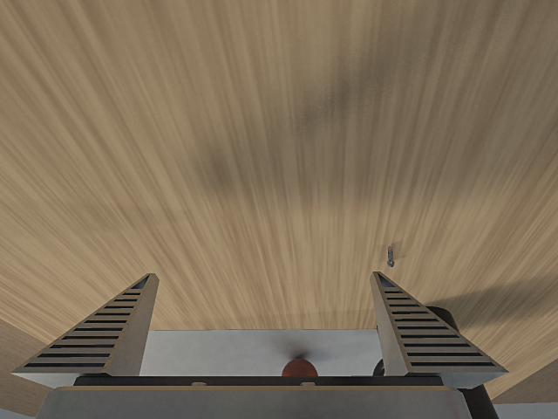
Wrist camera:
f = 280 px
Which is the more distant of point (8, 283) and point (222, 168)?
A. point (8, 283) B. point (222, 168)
A

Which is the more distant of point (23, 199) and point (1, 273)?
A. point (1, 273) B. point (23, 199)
A

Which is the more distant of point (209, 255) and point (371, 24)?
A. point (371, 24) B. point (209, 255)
B

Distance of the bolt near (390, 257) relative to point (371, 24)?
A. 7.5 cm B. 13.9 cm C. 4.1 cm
B

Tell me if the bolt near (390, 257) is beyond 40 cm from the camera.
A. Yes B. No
B

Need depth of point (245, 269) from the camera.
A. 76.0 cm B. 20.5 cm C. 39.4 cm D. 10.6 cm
B

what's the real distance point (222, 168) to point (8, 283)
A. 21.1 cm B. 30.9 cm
A

